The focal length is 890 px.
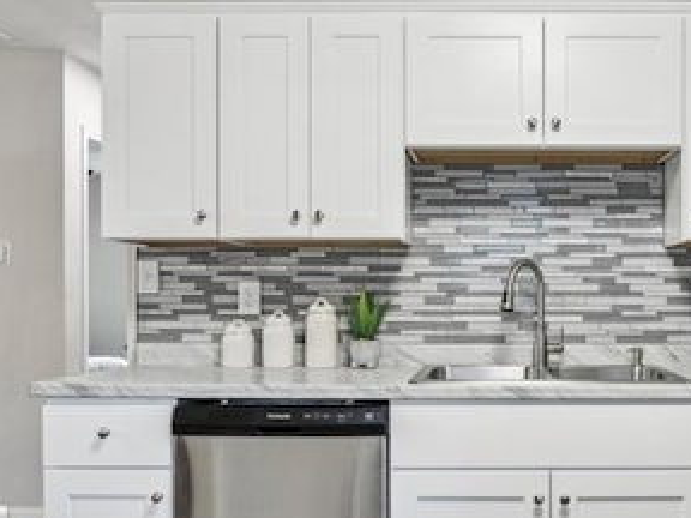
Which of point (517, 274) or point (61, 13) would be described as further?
point (61, 13)

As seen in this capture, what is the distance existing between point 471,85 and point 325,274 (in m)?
0.87

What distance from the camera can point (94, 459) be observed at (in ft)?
8.75

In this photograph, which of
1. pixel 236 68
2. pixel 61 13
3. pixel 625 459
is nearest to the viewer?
pixel 625 459

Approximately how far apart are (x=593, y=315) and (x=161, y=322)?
155 cm

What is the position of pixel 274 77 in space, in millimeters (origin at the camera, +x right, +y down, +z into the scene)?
(-213, -578, 2951)

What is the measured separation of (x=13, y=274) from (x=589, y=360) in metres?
3.25

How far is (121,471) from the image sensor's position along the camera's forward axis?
8.69 ft

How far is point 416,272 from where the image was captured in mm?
3184

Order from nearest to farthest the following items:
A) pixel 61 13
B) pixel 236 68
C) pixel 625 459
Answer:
pixel 625 459 < pixel 236 68 < pixel 61 13

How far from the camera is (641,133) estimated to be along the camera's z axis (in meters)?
2.74

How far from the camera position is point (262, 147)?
2.95 metres

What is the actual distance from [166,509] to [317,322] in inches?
30.8

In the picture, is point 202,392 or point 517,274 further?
point 517,274

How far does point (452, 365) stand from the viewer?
10.2 ft

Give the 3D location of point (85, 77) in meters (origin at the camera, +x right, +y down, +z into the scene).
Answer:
(-1.40, -0.99, 5.27)

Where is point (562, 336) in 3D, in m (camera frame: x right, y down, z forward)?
(0.77, 0.28, 3.07)

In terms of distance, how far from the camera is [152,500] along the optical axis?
103 inches

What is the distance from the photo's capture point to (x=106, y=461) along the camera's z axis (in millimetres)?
2658

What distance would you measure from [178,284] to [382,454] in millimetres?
1197

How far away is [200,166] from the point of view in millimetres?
2991

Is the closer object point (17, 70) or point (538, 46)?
point (538, 46)

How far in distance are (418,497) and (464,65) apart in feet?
4.44
